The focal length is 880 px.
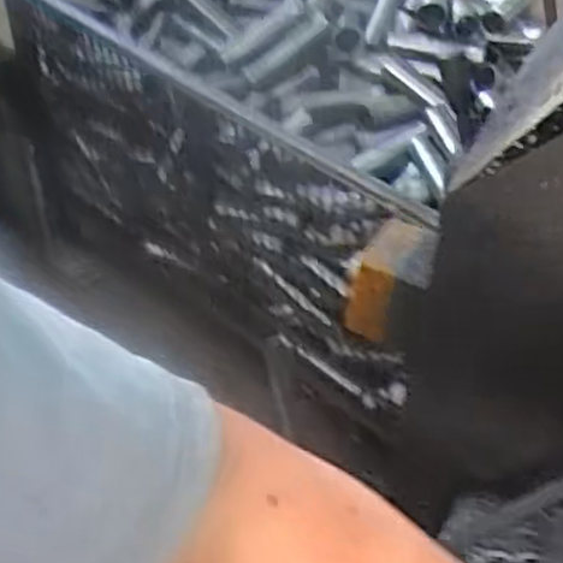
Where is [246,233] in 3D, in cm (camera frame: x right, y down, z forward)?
(-6.1, -8.3, 152.4)

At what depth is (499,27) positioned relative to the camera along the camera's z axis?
4.875 ft

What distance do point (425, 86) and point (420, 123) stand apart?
8.4cm

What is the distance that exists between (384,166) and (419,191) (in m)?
0.093

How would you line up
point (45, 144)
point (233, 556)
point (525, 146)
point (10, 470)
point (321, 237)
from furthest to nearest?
1. point (45, 144)
2. point (321, 237)
3. point (525, 146)
4. point (233, 556)
5. point (10, 470)

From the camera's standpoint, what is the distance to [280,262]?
58.75 inches

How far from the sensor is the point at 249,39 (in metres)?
1.587

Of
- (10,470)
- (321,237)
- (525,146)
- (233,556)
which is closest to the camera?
(10,470)

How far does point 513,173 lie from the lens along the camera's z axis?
536 mm

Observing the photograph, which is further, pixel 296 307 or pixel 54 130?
pixel 54 130

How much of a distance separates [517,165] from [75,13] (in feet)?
4.010

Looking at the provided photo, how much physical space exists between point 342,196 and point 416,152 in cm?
15.7

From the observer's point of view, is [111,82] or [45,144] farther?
[45,144]

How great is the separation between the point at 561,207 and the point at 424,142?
0.907 meters

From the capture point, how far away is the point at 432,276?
64.5cm

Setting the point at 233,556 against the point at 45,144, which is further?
the point at 45,144

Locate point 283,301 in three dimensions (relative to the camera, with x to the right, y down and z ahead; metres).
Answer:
(0.004, 0.035, 1.567)

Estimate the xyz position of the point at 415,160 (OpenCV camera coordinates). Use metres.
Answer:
(0.216, -0.195, 1.395)

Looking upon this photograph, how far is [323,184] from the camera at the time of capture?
4.448 ft

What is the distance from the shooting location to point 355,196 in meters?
1.315

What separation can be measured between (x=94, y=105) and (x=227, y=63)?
26.3 centimetres

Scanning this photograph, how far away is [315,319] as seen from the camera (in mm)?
1534

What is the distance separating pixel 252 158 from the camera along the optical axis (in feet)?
4.661
